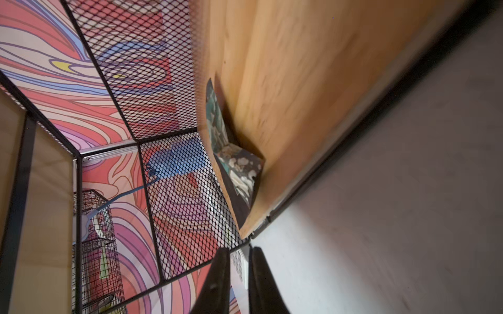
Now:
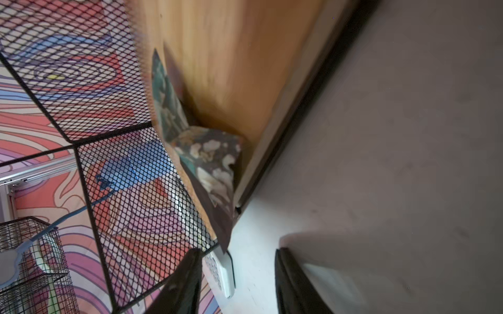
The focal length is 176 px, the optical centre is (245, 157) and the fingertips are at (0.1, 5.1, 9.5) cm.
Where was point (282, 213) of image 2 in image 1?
[307, 225]
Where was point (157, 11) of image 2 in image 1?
[222, 57]
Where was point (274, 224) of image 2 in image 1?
[299, 232]
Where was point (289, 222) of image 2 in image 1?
[313, 233]
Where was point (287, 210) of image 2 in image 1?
[313, 223]
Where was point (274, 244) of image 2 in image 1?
[296, 248]
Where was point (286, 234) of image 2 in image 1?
[308, 242]
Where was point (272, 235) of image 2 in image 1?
[296, 241]
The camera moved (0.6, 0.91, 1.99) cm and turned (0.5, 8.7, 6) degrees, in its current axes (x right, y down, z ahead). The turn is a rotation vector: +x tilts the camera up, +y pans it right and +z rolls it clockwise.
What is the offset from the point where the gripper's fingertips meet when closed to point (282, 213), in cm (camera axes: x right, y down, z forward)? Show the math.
In image 1: (307, 225)
Lens distortion: small
With the camera's turn undone = (307, 225) rotated by (-0.5, -8.7, -6) degrees = (285, 219)
Disparity in y = 219 - 213 = 6 px, too small to triangulate
Estimated depth ≈ 8.7 cm
Right of the camera ≈ 1.8 cm
Down from the camera ≈ 2.6 cm
From the fingertips = (right, down, depth) - fingertips = (1.8, 2.6, 8.7) - (0.1, 5.1, 9.5) = (1.7, -2.5, -0.8) cm
Between the fingers? no
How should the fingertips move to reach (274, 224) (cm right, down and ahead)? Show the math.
In image 1: (299, 232)
Lens distortion: small
With the camera's turn undone = (299, 232) rotated by (-0.5, -8.7, -6) degrees = (278, 227)
Disparity in x = 278 - 274 = 4 px, too small to triangulate
Estimated depth ≈ 9.6 cm
Right of the camera ≈ 1.6 cm
Down from the camera ≈ 3.5 cm
From the fingertips = (right, down, depth) - fingertips = (1.6, 3.5, 9.6) - (0.1, 5.1, 9.5) = (1.5, -1.6, 0.1) cm
Between the fingers? maybe
